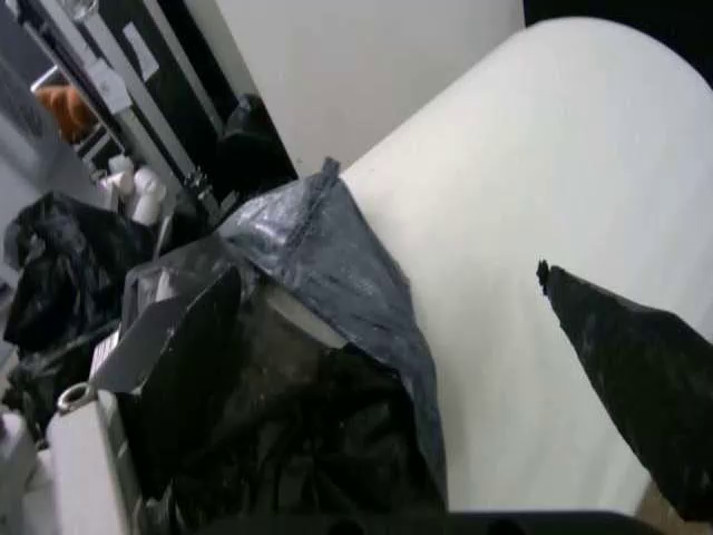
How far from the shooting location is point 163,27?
103.5 cm

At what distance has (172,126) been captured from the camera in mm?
1108

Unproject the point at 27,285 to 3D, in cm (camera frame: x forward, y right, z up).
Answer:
(89.0, -80.5, -2.5)

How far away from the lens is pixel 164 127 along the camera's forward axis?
109.1 centimetres

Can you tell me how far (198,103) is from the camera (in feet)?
3.768

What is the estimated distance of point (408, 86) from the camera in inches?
22.48

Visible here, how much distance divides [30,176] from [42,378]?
2.823 feet

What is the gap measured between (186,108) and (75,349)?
64.7 centimetres

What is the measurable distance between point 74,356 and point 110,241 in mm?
307

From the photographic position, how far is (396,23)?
0.519 m

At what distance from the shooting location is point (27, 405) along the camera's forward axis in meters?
0.735

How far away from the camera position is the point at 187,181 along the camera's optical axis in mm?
1181

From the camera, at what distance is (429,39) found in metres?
0.502

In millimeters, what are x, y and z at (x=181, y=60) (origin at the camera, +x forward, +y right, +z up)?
(1085, -516, 480)

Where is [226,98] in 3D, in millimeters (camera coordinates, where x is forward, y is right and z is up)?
(1217, -423, 440)
